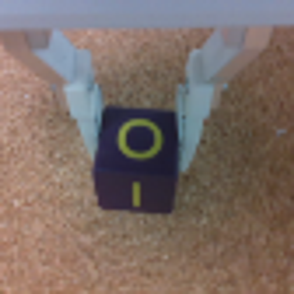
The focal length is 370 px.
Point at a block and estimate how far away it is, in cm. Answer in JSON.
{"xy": [134, 169], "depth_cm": 15.6}
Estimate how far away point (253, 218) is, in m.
0.201
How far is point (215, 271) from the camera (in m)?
0.190
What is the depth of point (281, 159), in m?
0.217
